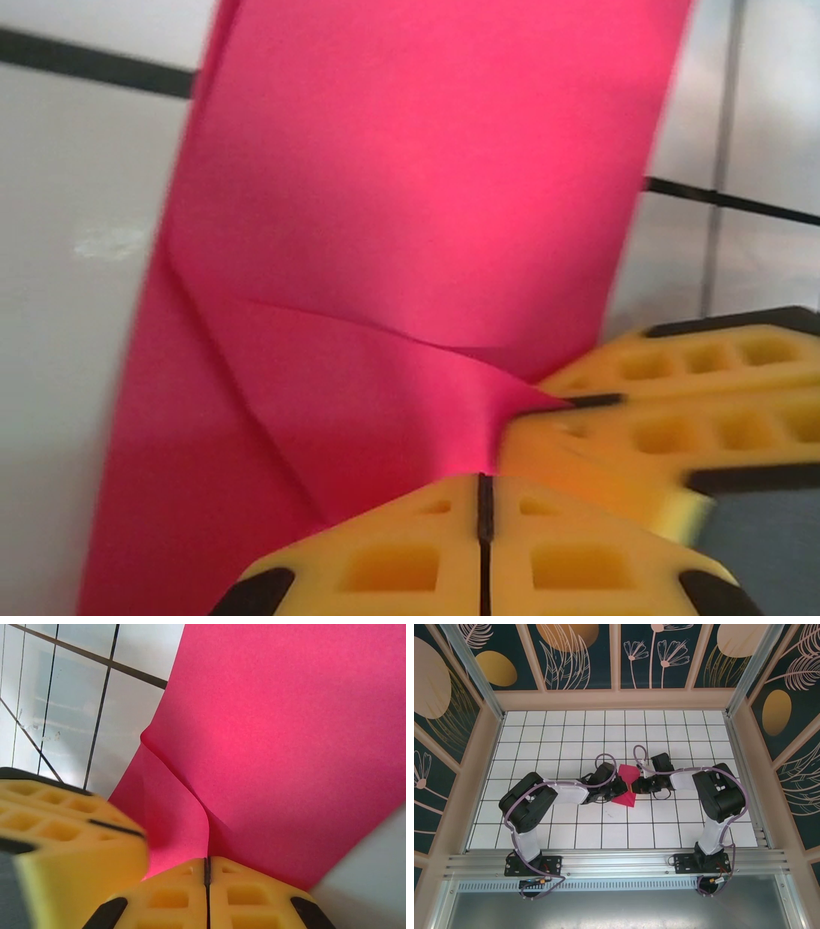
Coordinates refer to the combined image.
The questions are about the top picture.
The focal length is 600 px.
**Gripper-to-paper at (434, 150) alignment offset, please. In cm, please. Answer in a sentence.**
Aligning the claw with the paper at (434, 150) in the gripper's own frame takes 0.9 cm left and 4.8 cm up.

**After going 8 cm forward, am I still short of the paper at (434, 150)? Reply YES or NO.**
NO

